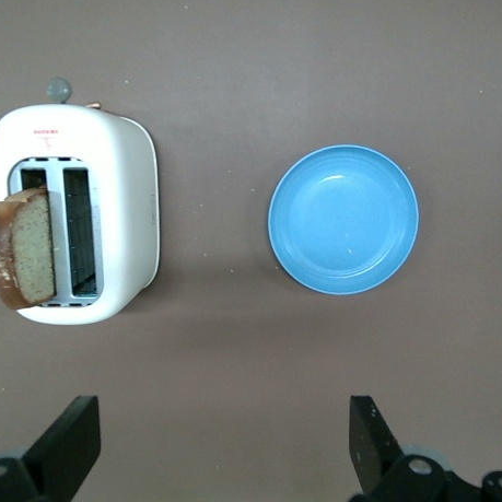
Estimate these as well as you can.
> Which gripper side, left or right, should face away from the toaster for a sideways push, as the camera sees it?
right
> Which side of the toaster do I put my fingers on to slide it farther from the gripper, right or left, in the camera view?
right
